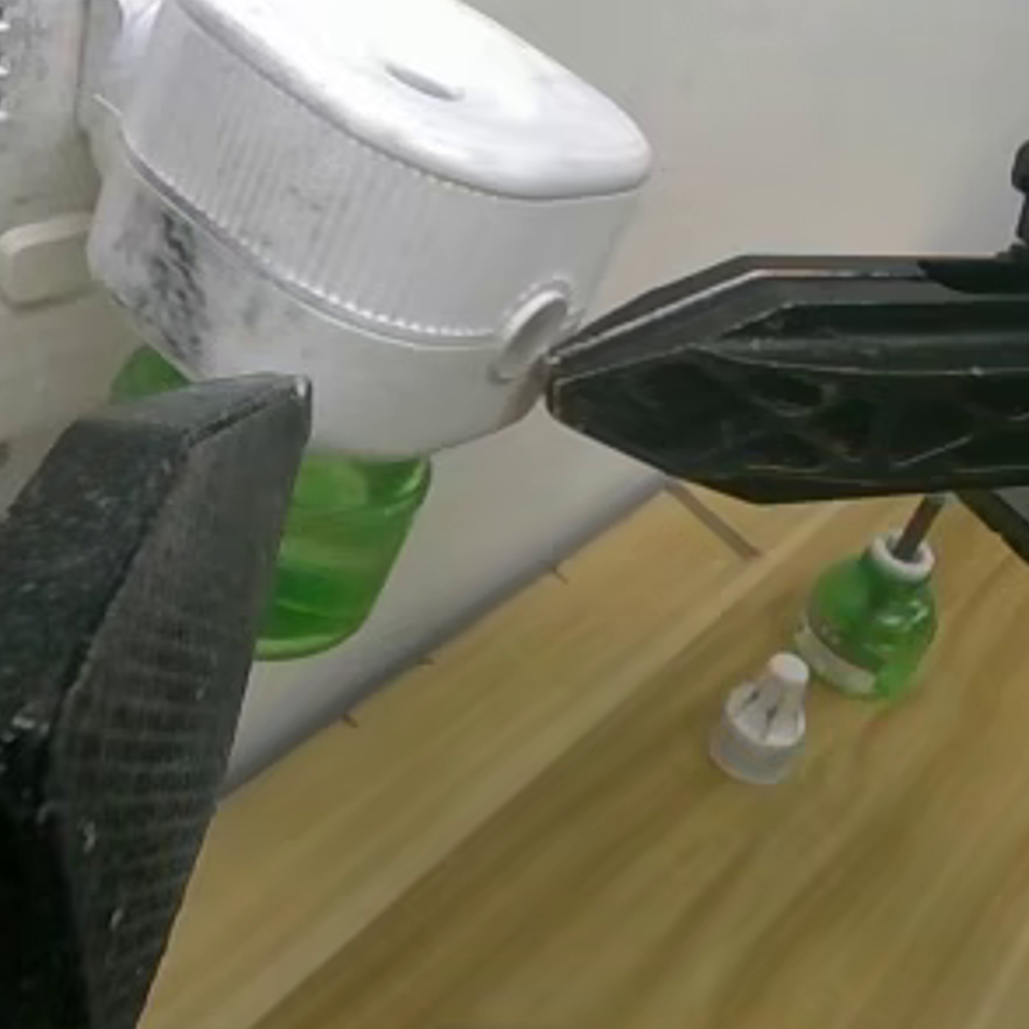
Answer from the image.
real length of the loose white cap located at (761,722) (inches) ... 1.6
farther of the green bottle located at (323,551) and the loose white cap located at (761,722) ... loose white cap
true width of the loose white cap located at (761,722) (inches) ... 1.0
